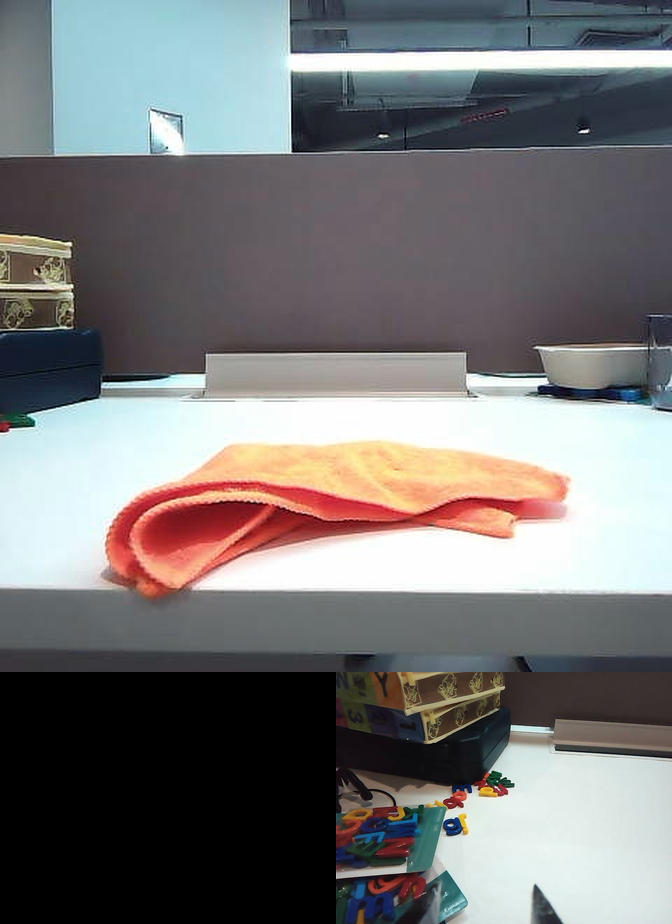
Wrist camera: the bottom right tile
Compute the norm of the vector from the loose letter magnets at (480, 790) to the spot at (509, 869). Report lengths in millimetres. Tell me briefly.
Close to 176 mm.
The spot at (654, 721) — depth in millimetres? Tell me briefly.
Roughly 661 mm.
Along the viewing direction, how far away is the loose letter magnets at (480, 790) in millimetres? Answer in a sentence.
I'd estimate 418 mm.
